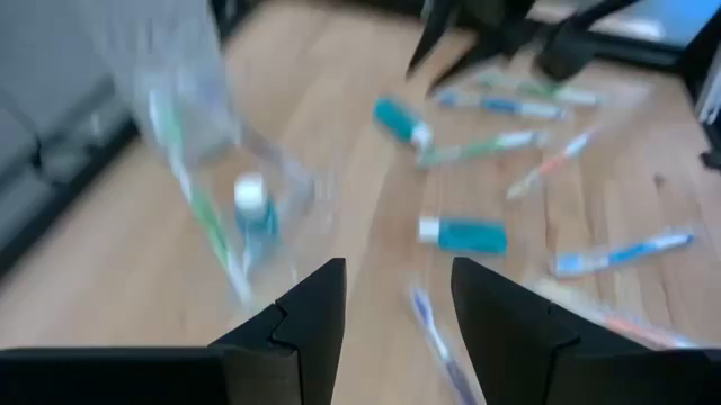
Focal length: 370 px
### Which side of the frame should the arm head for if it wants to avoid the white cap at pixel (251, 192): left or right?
right

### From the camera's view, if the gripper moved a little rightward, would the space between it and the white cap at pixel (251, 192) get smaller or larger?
larger

